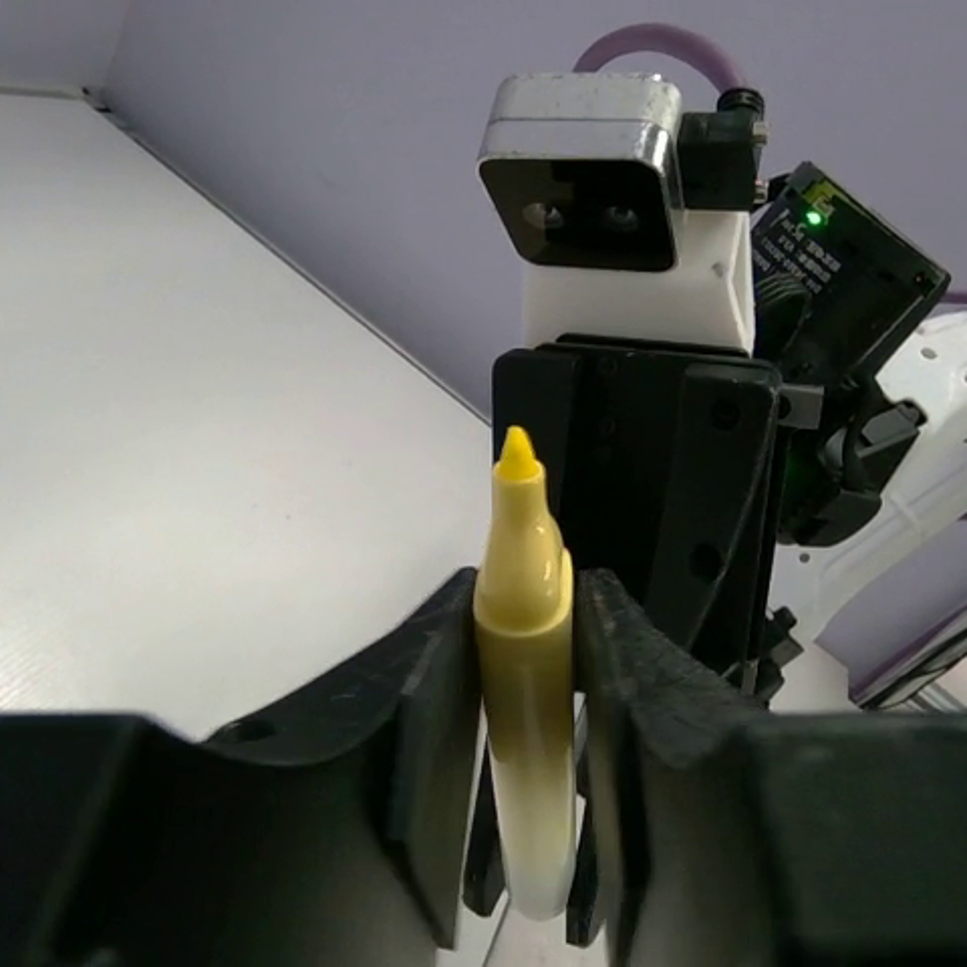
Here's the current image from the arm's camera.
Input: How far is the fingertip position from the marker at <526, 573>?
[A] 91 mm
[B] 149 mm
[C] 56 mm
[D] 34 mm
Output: [D] 34 mm
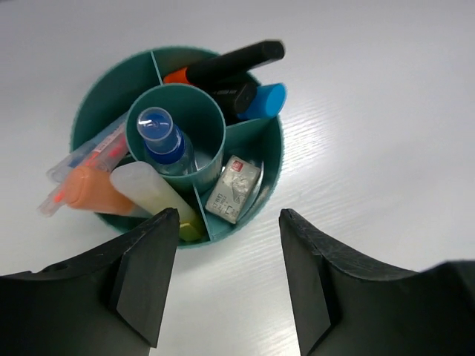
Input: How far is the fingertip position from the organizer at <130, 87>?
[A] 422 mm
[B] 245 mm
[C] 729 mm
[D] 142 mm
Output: [D] 142 mm
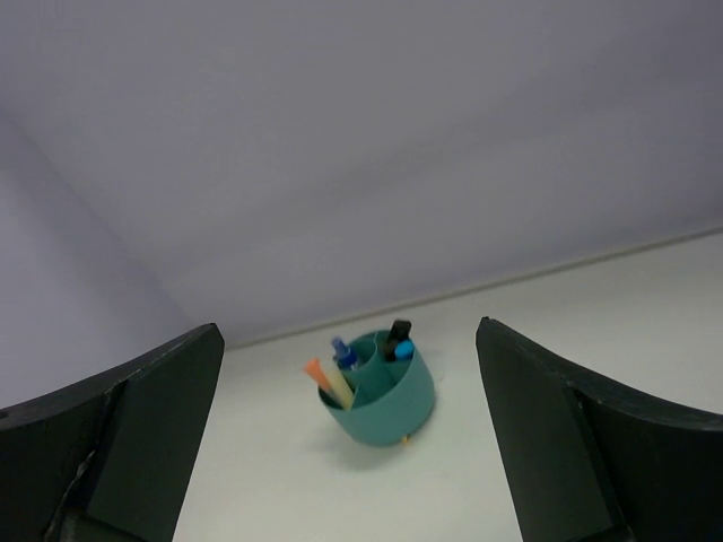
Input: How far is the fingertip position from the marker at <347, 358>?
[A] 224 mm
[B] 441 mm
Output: [B] 441 mm
